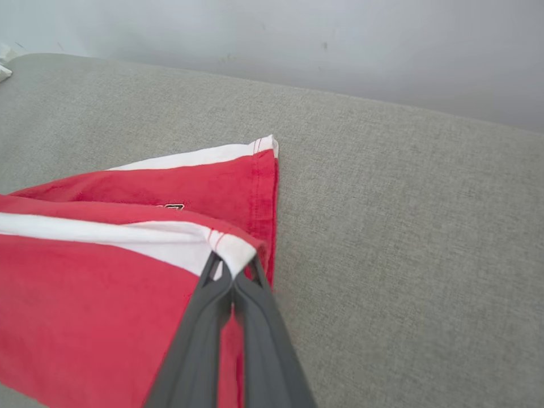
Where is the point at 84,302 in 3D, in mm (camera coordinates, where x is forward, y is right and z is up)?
(168, -123, -65)

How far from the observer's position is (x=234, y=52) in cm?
45.9

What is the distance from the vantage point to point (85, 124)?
300mm

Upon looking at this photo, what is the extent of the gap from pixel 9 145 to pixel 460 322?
49.0 centimetres

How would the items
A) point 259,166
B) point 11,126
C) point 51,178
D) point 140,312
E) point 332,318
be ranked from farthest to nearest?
point 11,126, point 51,178, point 259,166, point 332,318, point 140,312

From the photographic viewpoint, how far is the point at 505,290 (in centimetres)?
18.6

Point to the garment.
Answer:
(45, 283)

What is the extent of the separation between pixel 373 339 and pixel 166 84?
316 millimetres

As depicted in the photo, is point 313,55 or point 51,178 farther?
point 313,55

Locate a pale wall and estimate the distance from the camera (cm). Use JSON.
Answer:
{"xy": [271, 39], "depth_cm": 40.1}

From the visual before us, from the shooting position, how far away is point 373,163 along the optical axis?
0.762 feet

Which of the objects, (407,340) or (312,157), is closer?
(407,340)

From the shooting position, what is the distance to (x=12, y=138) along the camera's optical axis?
315 mm

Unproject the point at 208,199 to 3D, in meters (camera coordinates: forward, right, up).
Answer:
(0.212, -0.049, 0.003)

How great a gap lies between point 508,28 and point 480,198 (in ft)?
0.60

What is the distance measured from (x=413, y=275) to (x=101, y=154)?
0.30m

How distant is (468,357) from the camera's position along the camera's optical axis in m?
0.17

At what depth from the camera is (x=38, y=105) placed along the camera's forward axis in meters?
0.34

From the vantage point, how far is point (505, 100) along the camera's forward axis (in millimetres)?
341
